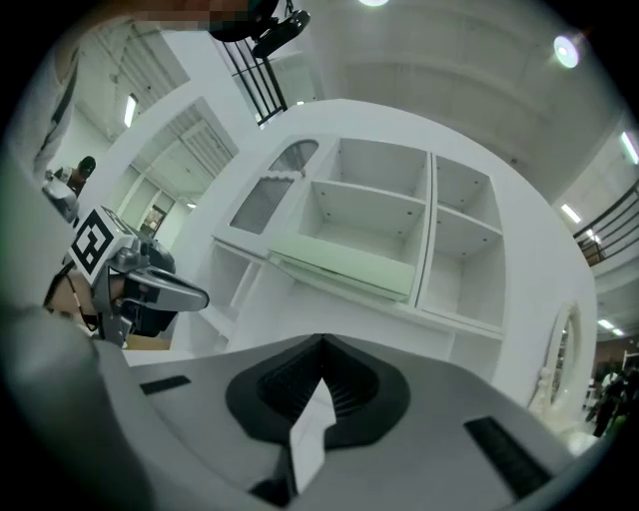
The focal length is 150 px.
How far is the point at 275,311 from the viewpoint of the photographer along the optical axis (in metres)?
0.536

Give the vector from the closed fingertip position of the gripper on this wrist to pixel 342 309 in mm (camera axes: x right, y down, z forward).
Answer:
(87, 153, 445)

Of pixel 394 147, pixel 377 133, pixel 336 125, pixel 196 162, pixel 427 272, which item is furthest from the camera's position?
pixel 196 162

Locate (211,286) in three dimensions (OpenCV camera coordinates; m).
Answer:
(-0.448, 0.127, 0.526)

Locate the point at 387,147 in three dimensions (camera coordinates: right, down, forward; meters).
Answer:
(0.282, -0.465, 0.535)

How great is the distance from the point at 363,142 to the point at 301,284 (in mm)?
683

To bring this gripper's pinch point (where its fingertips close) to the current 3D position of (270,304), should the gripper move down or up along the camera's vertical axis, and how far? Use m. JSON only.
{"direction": "down", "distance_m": 0.117}

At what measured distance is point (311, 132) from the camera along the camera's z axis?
1168 millimetres

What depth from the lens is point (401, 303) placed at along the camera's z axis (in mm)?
312

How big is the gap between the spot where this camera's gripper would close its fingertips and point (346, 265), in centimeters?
19.0

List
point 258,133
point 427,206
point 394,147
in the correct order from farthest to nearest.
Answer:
point 258,133
point 394,147
point 427,206

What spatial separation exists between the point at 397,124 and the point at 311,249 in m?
1.484

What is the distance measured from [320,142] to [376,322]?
78.5 centimetres

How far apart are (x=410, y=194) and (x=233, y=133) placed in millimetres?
1910

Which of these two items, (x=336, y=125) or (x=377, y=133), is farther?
(x=336, y=125)

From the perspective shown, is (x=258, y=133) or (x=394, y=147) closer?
(x=394, y=147)

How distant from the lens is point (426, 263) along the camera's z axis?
32.6 cm

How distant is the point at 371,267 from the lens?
272 mm

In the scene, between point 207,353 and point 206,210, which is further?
point 206,210

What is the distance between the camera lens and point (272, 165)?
0.590 m

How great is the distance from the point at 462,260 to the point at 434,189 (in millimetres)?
356

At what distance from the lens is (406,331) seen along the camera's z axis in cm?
47.6

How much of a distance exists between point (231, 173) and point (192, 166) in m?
2.200

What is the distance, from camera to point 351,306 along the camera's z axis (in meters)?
0.548

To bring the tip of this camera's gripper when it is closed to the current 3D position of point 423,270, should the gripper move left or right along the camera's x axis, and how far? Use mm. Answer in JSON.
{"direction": "right", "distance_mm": 254}

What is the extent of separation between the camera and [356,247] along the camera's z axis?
629 millimetres

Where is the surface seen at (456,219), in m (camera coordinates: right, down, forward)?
(0.412, -0.112, 0.364)
